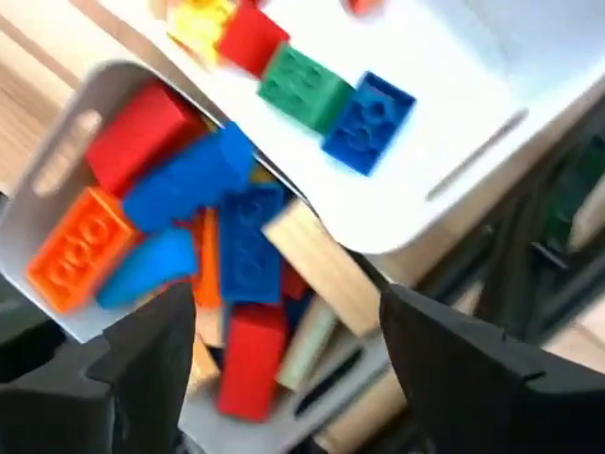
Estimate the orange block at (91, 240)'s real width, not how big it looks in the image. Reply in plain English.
Best guess: 0.037 metres.
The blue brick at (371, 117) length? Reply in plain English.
Maybe 0.049 metres.
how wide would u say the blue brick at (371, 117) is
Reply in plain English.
Maybe 0.033 metres.
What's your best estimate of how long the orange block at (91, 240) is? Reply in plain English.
Probably 0.067 metres.
